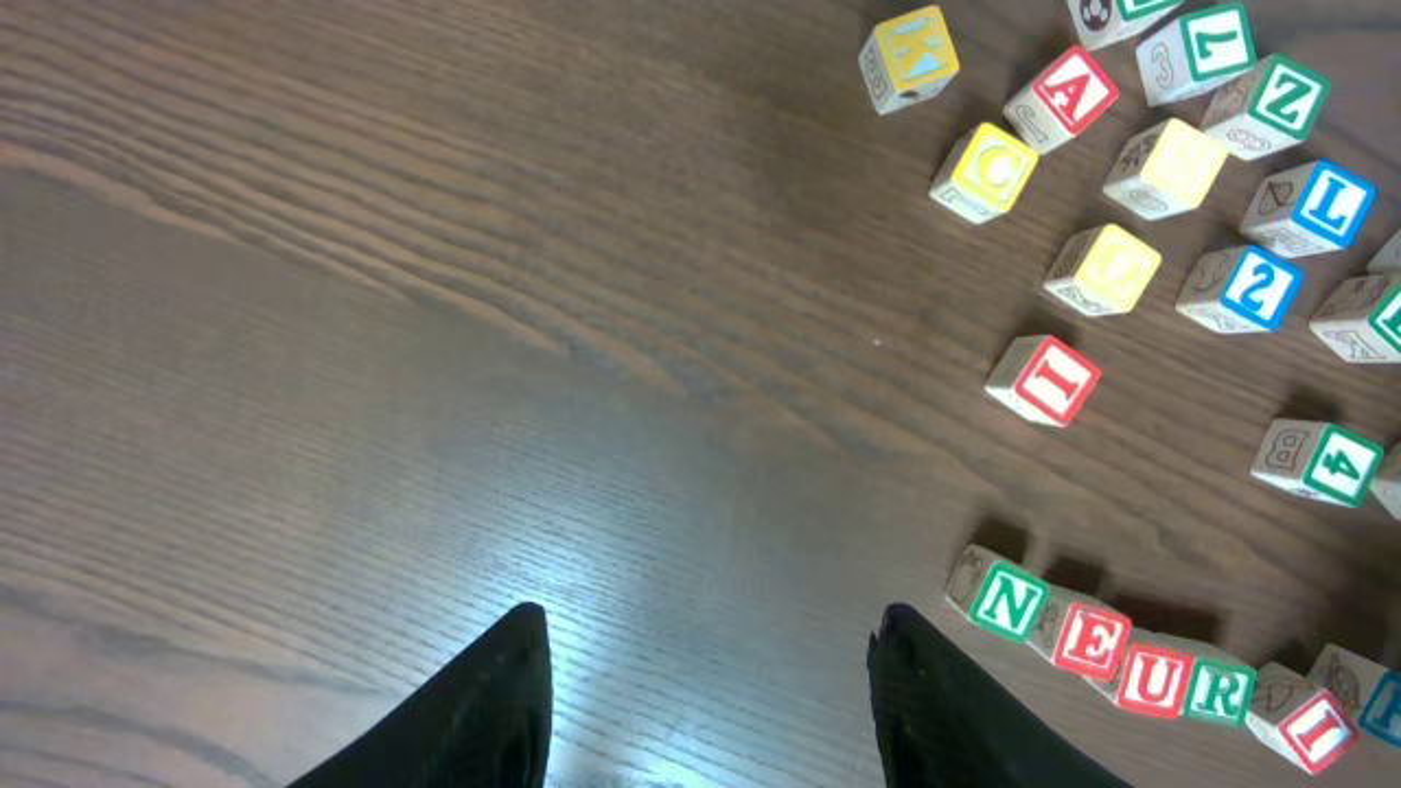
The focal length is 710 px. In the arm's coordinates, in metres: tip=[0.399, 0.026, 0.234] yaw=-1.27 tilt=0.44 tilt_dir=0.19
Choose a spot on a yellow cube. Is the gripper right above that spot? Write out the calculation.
Yellow cube: at (1106, 263)
Going straight down, the gripper lands at: (676, 456)
Gap right in the image: about 0.186 m
Gap up in the image: about 0.088 m
Image right, in the arm's axes = (cos(yaw), sin(yaw)) = (cos(-1.27), sin(-1.27)) = (0.296, -0.955)
Image up, in the arm's axes = (-sin(yaw), cos(yaw)) = (0.955, 0.296)
Move = gap right * image right + gap up * image up = 0.186 * (0.296, -0.955) + 0.088 * (0.955, 0.296) = (0.139, -0.152) m
Goal = tip + move = (0.399, 0.026) + (0.139, -0.152) = (0.538, -0.126) m
Distance to move = sqrt(0.139^2 + (-0.152)^2) = 0.206 m
Lined up (within 0.02 m)? 0.206 >= 0.02, so no
